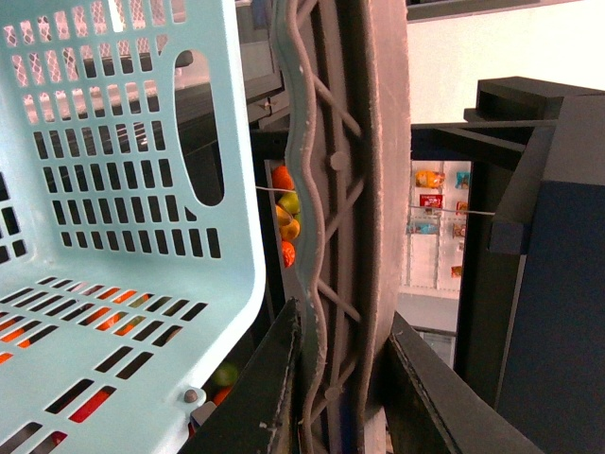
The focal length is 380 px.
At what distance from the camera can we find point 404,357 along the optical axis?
75 millimetres

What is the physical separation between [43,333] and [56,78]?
0.609 ft

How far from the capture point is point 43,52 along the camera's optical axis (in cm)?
27.0

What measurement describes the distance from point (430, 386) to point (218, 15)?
0.779 ft

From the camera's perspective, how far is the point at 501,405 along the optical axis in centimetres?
38.6

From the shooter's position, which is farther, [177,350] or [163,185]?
[163,185]

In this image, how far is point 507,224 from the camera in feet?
1.025

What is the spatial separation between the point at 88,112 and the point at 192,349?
0.192 m

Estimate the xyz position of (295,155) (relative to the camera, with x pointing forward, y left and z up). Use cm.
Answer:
(6.7, 0.1, 1.3)

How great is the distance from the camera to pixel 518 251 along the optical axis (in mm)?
315

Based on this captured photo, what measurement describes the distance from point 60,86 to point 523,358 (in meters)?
0.459

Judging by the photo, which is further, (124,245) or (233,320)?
(124,245)

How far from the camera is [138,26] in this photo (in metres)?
0.254

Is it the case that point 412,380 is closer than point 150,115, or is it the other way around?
point 412,380

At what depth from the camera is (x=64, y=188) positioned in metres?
0.318

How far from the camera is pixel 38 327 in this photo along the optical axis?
249mm

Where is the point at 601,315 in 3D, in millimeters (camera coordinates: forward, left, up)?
(306, -246, -70)

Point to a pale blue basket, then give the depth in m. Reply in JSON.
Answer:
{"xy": [113, 217], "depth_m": 0.314}
